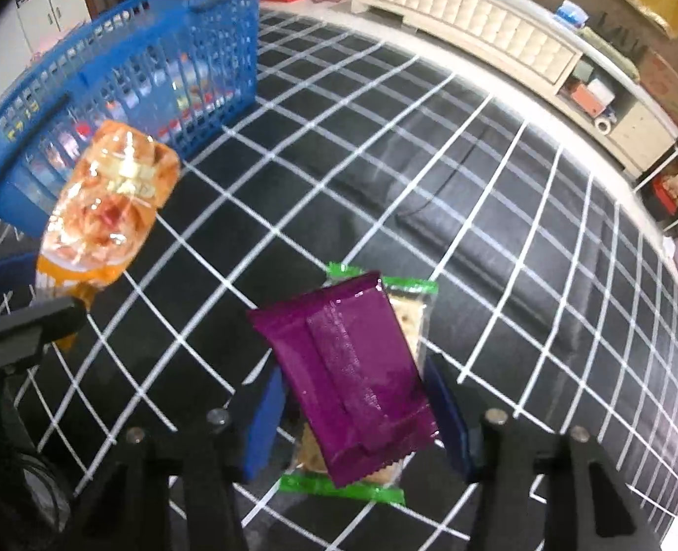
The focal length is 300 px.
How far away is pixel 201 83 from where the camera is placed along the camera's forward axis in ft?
0.56

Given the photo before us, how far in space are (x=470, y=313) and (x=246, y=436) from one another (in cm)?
16.0

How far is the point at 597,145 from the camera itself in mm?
954

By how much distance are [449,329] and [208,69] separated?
0.25 meters

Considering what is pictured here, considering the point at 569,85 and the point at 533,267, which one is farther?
the point at 569,85

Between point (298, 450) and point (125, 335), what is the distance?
5.36 inches

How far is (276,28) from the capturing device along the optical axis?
31.4 centimetres

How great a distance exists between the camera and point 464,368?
0.561 ft

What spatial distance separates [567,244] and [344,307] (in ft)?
0.74

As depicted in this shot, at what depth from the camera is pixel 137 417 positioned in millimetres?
147

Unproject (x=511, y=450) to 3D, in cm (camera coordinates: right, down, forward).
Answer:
(4.3, 4.4, 5.7)

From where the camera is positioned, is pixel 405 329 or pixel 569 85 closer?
pixel 405 329

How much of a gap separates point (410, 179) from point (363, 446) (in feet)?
0.61

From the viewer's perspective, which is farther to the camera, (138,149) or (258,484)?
(258,484)

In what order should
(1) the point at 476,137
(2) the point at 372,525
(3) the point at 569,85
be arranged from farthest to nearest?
(3) the point at 569,85, (1) the point at 476,137, (2) the point at 372,525

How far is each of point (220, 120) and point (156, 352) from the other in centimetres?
19.4

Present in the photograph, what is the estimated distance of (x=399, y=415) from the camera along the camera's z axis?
0.352 ft

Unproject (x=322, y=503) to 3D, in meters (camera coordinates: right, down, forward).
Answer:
(-0.012, 0.131, 0.138)

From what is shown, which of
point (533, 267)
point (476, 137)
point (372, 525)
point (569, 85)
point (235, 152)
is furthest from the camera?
point (569, 85)

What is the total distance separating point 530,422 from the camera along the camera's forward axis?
158mm

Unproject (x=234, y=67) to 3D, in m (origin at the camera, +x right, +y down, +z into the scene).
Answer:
(-0.086, -0.166, 0.189)

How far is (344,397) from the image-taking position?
10.6 cm

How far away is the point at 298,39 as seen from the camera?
0.30m
